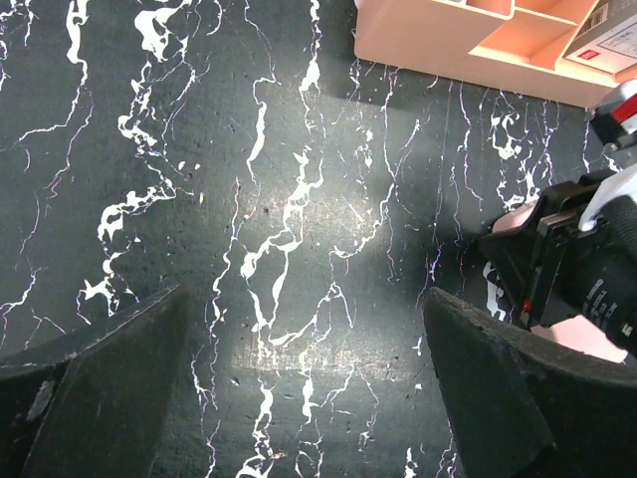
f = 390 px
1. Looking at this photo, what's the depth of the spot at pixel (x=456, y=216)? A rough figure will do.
about 34 centimetres
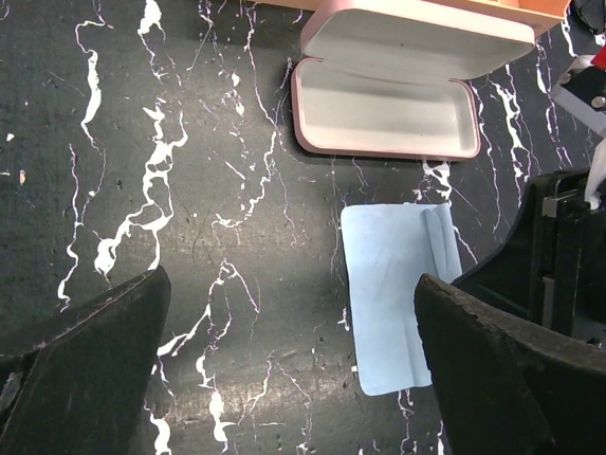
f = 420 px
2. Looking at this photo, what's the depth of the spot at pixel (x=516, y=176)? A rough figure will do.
about 38 centimetres
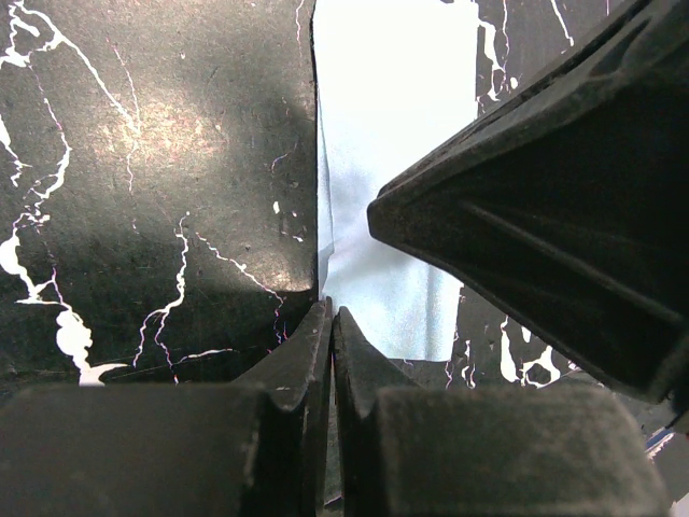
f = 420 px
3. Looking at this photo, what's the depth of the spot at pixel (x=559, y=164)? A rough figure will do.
about 8 centimetres
